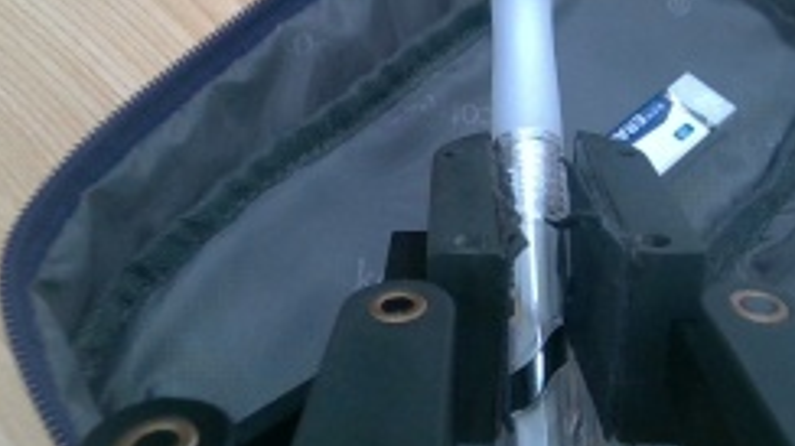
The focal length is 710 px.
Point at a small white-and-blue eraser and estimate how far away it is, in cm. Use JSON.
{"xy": [672, 125], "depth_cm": 18.2}
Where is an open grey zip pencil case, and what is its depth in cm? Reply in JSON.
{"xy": [324, 135], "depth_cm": 18.3}
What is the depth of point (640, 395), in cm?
7.7
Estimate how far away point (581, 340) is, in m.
0.087
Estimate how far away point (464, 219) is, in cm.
8.2
